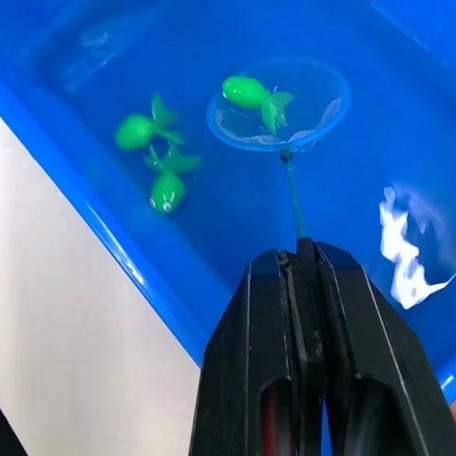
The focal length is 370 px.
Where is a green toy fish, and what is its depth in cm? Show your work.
Position in the image: (243, 90)
Edge pixels: (233, 77), (285, 116)
Size in the image = √((285 − 233)² + (116 − 77)²) = 65 px
Real size ≈ 3.2 cm
Distance = focal length × real size ÷ size in the image = 370 × 3.2 ÷ 65 = 18.2 cm
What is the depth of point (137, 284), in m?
0.129
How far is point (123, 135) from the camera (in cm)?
19.6
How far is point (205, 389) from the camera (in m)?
0.057
